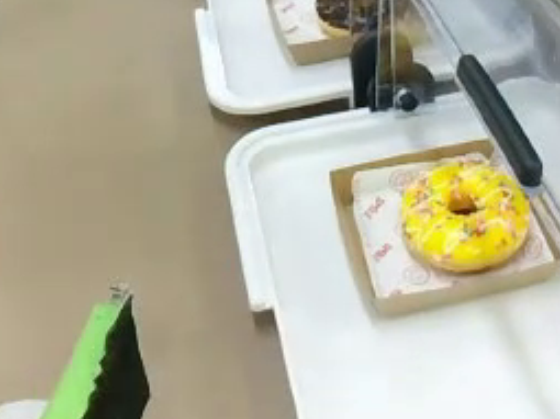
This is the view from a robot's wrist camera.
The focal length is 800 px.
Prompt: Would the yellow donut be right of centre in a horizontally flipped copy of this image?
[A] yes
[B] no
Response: B

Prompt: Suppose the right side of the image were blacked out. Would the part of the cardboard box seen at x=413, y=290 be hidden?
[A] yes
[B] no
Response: A

